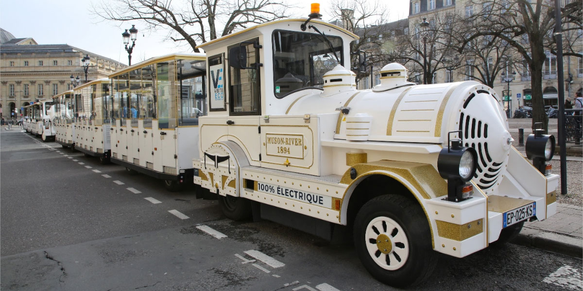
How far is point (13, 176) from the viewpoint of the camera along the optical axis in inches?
462

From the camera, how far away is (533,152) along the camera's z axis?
445 centimetres

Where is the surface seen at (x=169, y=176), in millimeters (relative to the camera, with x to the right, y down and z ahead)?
(-2495, 640, 8461)

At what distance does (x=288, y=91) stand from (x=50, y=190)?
22.6ft

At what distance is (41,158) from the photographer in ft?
55.5

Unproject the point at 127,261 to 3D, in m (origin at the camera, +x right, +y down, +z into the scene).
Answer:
(-1.85, 1.31, 4.67)

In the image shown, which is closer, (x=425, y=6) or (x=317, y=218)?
(x=317, y=218)

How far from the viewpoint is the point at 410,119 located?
3.94 meters

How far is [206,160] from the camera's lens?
6230 mm

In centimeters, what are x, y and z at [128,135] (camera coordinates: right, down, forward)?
(-417, -25, 1056)

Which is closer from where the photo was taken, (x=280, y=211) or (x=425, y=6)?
(x=280, y=211)

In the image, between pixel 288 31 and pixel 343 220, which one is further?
pixel 288 31

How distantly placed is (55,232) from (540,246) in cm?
637

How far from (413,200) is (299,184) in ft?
4.44

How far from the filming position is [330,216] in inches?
166

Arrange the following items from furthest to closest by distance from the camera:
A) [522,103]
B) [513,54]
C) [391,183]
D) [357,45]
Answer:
[522,103] → [513,54] → [357,45] → [391,183]

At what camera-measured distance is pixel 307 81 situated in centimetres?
562

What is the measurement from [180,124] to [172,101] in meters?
0.52

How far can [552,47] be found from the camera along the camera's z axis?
1491cm

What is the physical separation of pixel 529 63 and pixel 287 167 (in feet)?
38.7

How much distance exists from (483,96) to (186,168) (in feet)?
19.7

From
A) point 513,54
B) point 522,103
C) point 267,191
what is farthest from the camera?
point 522,103

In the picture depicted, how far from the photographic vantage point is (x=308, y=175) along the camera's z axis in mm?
4648
